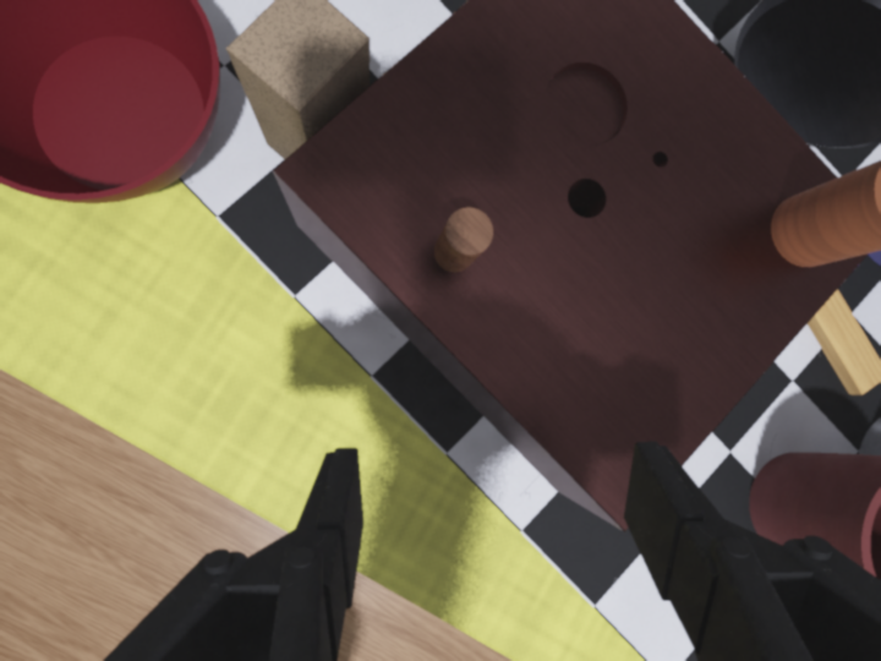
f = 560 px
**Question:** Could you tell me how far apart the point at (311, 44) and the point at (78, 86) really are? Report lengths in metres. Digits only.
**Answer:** 0.131

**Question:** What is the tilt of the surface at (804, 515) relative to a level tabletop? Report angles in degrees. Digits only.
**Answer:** 85

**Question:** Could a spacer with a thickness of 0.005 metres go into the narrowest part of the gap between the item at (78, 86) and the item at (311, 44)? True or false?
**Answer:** True

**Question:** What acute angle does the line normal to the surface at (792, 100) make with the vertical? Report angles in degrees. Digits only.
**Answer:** 90

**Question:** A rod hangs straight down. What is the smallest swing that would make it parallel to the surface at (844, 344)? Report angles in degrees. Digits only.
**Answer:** 90

